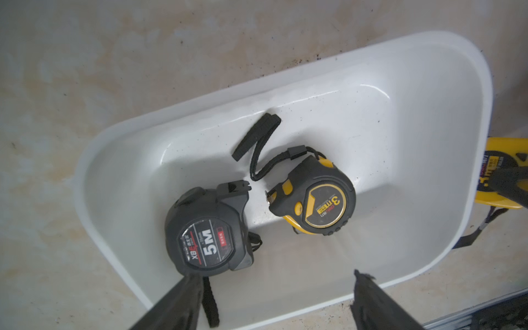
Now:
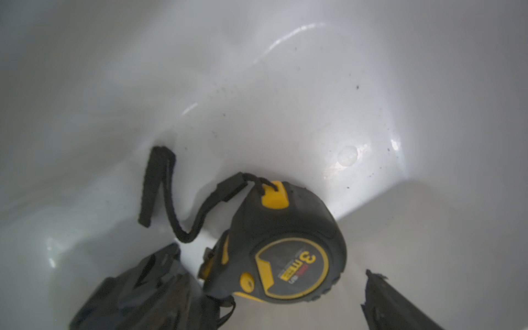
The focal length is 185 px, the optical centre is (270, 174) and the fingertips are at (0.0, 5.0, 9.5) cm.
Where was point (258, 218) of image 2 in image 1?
[316, 169]
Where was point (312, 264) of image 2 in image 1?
[336, 206]
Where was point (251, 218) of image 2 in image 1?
[311, 169]
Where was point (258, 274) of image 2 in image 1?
[306, 205]
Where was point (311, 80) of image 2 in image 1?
[359, 109]
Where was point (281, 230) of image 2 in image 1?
[327, 179]
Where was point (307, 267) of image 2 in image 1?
[333, 207]
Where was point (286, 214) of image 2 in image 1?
[333, 170]
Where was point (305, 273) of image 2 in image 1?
[331, 211]
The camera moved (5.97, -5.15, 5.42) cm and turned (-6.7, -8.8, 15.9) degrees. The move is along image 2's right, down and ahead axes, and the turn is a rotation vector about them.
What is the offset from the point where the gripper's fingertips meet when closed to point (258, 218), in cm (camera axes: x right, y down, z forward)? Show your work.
Same point in image 1: (316, 169)
Lens distortion: small
Without the rotation = (316, 169) rotated by (6.7, 8.8, -15.9) degrees = (342, 129)
Shift in y = 129 - 218 = -89 px
Pixels from centre = 129 - 174 = -45 px
Depth = (focal length * move down - pixels from centre * move ahead) / shift = (185 * (-5.15) - (-45) * 5.42) / (-89) = (-952.75 - (-243.9)) / (-89) = -708.85 / (-89) = 8.0 cm
Right of the camera: about -0.5 cm
Down from the camera: about 1.7 cm
From the fingertips = (right, down, depth) - fingertips = (-0.5, 1.7, 8.0) - (0.0, 5.0, 9.5) = (-0.5, -3.3, -1.5) cm
If I closed now, would that point be between the fingertips? no
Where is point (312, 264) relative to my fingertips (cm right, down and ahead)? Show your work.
Same point in image 1: (336, 206)
Lens distortion: small
Without the rotation = (336, 206) rotated by (6.7, 8.8, -15.9) degrees = (373, 161)
Shift in y = 161 - 264 = -103 px
Pixels from centre = 161 - 174 = -13 px
Depth = (focal length * move down - pixels from centre * move ahead) / shift = (185 * (-5.15) - (-13) * 5.42) / (-103) = (-952.75 - (-70.46)) / (-103) = -882.29 / (-103) = 8.6 cm
Right of the camera: about 1.9 cm
Down from the camera: about 3.9 cm
From the fingertips = (right, down, depth) - fingertips = (1.9, 3.9, 8.6) - (0.0, 5.0, 9.5) = (1.9, -1.1, -0.9) cm
If I closed now, would that point be between the fingertips? maybe
